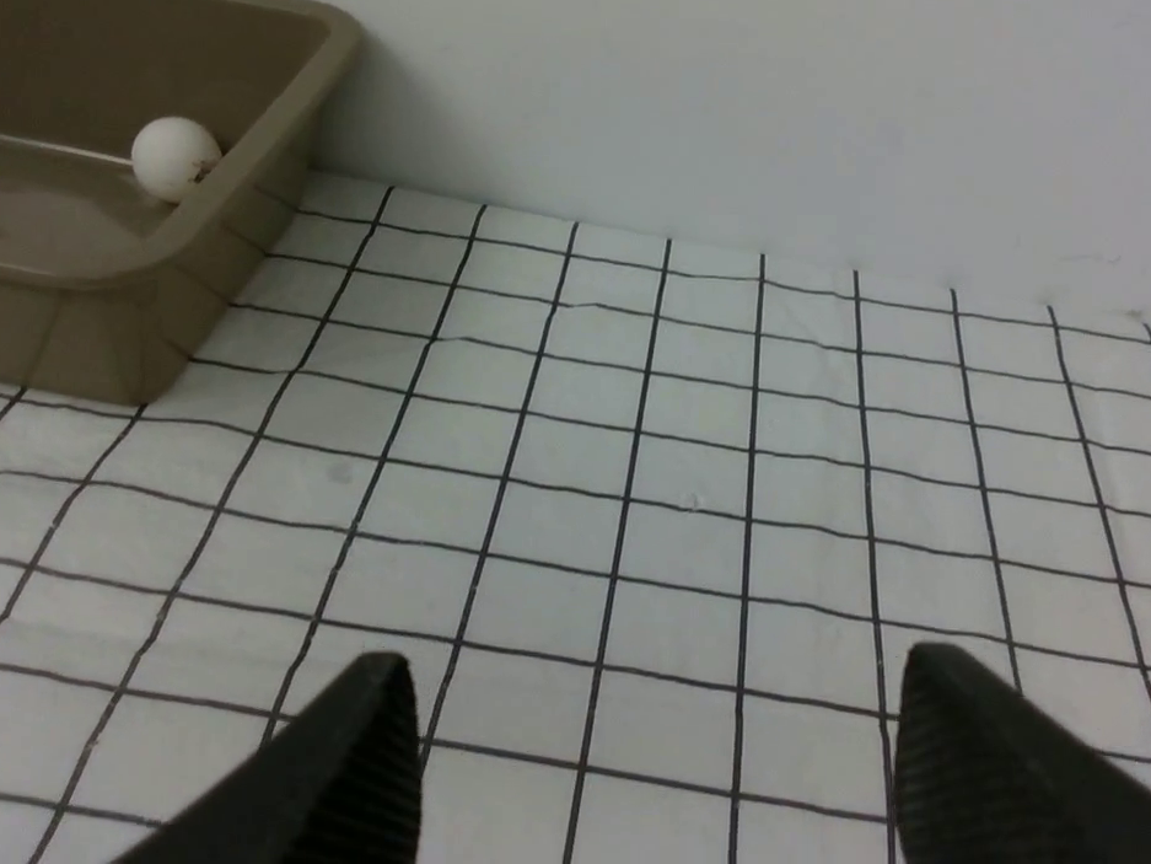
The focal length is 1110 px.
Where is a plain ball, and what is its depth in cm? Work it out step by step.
Location: (177, 153)
Opposite edges: (141, 185), (201, 125)
Size in pixels = sqrt((201 - 141)^2 + (185 - 125)^2) = 85 px
Real size: about 4.1 cm
Depth = focal length * real size / size in pixels = 1110 * 4.1 / 85 = 53.5 cm
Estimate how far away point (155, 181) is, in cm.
54.2
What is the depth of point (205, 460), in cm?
42.7
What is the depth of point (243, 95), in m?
0.548
